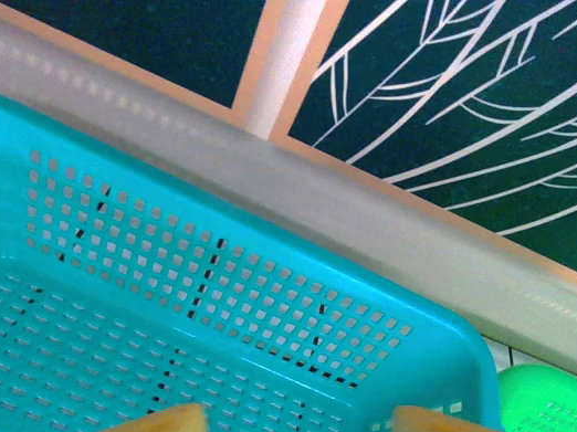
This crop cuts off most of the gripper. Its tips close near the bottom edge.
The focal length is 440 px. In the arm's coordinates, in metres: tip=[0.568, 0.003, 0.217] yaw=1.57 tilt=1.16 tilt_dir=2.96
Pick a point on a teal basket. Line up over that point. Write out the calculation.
Teal basket: pixel (112, 295)
Going straight down, the gripper lands: below the picture
Offset right in the picture: about -0.058 m
Offset up in the picture: about 0.140 m
Picture right, in the arm's axes = (cos(yaw), sin(yaw)) = (cos(1.57), sin(1.57)) = (0.001, 1.000)
Picture up, in the arm's axes = (-sin(yaw), cos(yaw)) = (-1.000, 0.001)
Move = offset right * picture right + offset up * picture up = -0.058 * (0.001, 1.000) + 0.140 * (-1.000, 0.001) = (-0.140, -0.058) m
Target = tip + move = (0.568, 0.003) + (-0.140, -0.058) = (0.428, -0.055) m
Distance to move = sqrt((-0.140)^2 + (-0.058)^2) = 0.152 m
Already lined up (within 0.02 m)? 0.152 >= 0.02, so no
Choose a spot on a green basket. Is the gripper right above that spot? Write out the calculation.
Green basket: pixel (554, 409)
Going straight down, the gripper lands: below the picture
Offset right in the picture: about 0.240 m
Offset up in the picture: about 0.076 m
Picture right, in the arm's axes = (cos(yaw), sin(yaw)) = (cos(1.57), sin(1.57)) = (0.001, 1.000)
Picture up, in the arm's axes = (-sin(yaw), cos(yaw)) = (-1.000, 0.001)
Move = offset right * picture right + offset up * picture up = 0.240 * (0.001, 1.000) + 0.076 * (-1.000, 0.001) = (-0.076, 0.240) m
Target = tip + move = (0.568, 0.003) + (-0.076, 0.240) = (0.492, 0.243) m
Distance to move = sqrt((-0.076)^2 + 0.240^2) = 0.252 m
Lined up (within 0.02 m)? 0.252 >= 0.02, so no
